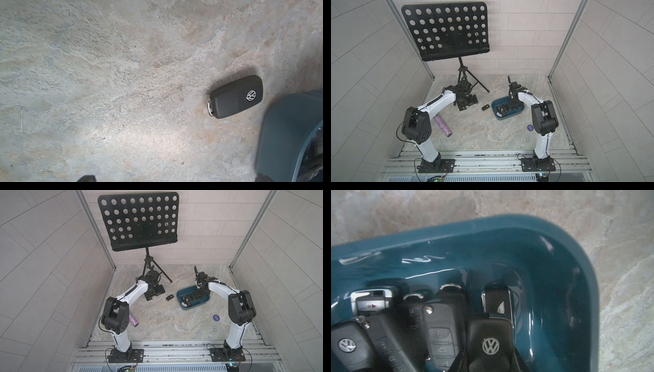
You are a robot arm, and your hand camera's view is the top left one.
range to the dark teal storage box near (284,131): 19.4 centimeters
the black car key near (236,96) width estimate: 3.4 centimeters
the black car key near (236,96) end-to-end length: 6.7 centimeters
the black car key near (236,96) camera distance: 18.8 centimeters
